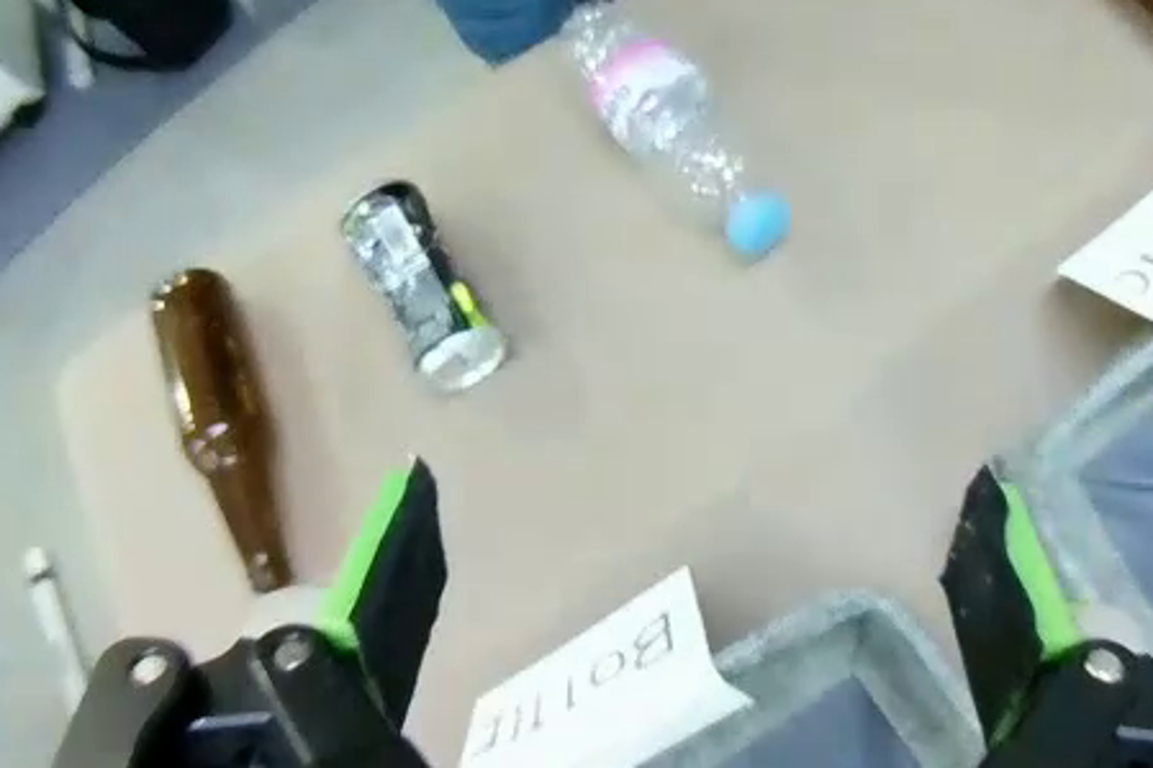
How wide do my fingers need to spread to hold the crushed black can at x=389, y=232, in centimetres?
3.8 centimetres, roughly.
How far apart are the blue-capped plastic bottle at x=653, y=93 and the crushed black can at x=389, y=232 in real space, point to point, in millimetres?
Just about 161 millimetres.
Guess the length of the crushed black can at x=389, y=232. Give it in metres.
That's around 0.121 metres.
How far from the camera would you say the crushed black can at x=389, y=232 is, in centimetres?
The depth is 49.4 centimetres.
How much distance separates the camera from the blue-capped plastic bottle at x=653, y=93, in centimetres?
The camera is 48.1 centimetres from the blue-capped plastic bottle at x=653, y=93.
